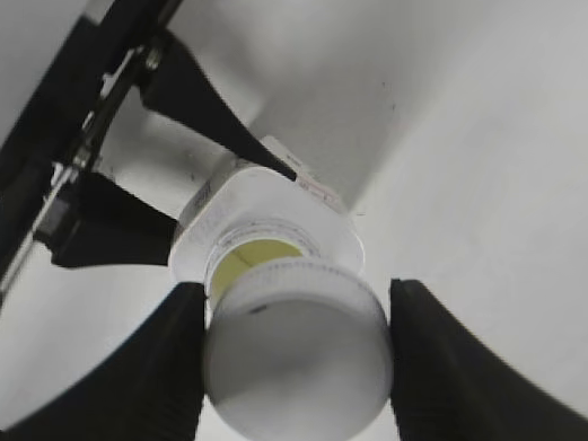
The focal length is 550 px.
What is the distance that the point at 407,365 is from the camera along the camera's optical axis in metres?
0.104

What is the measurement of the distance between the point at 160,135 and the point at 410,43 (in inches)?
5.09

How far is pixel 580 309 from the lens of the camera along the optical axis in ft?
0.952

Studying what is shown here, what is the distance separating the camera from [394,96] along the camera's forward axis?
26.7 centimetres

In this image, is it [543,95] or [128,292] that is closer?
[543,95]

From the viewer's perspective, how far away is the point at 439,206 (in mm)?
280

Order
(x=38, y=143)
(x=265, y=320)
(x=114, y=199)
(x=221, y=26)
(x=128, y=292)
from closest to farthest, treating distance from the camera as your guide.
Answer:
(x=265, y=320)
(x=38, y=143)
(x=114, y=199)
(x=221, y=26)
(x=128, y=292)

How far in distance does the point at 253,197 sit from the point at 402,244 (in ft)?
0.416

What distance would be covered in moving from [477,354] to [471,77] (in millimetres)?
206

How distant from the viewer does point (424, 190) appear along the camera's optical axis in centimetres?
27.8

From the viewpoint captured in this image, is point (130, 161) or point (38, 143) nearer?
point (38, 143)

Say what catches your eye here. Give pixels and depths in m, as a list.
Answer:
- cap [296,367]: 0.108 m

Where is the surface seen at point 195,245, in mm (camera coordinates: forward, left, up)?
(182, 32, -8)

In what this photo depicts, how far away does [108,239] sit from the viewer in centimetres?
19.4

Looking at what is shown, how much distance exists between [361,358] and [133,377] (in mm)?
45

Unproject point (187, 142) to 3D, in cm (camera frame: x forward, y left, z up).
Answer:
(27.6, 5.3, 3.9)

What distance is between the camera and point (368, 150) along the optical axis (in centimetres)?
27.4

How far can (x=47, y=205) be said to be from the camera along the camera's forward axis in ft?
0.646
